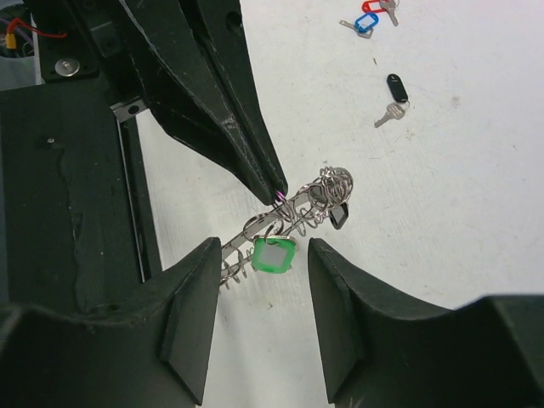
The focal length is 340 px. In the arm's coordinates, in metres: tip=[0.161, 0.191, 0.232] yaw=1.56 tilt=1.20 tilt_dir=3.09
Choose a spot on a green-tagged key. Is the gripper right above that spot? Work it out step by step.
Green-tagged key: at (274, 251)
Where the gripper would land: (258, 258)
Offset right in the image ≈ 0.009 m
Offset up in the image ≈ 0.003 m
Image right, in the arm's axes = (cos(yaw), sin(yaw)) = (cos(1.56), sin(1.56)) = (0.011, 1.000)
Image up, in the arm's axes = (-sin(yaw), cos(yaw)) = (-1.000, 0.011)
Move = offset right · image right + offset up · image up = 0.009 · (0.011, 1.000) + 0.003 · (-1.000, 0.011) = (-0.003, 0.009) m
Target = tip + move = (0.161, 0.191) + (-0.003, 0.009) = (0.158, 0.200) m
Length of the move = √((-0.003)² + 0.009²) = 0.009 m
Lined up (within 0.02 m)? 0.009 < 0.02, so yes
